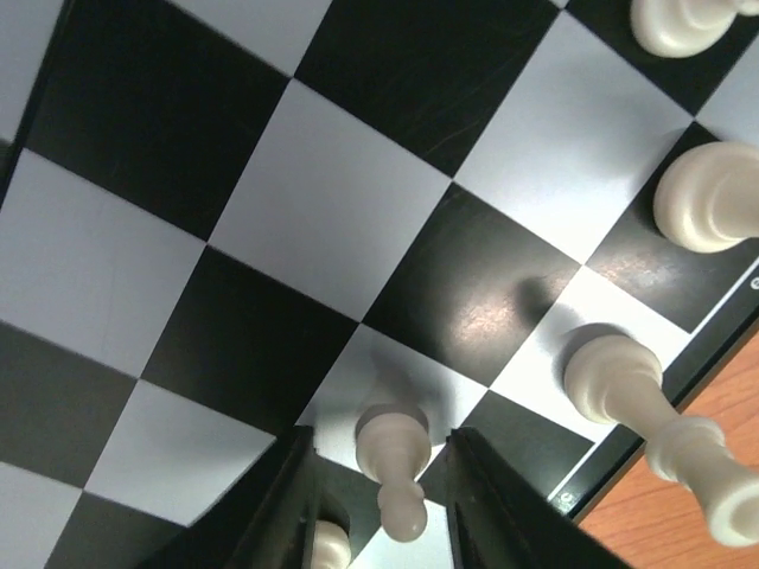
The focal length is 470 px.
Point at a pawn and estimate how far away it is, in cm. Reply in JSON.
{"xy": [707, 192], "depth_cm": 7.7}
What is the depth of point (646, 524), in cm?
14.2
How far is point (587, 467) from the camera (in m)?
0.11
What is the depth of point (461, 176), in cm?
8.1
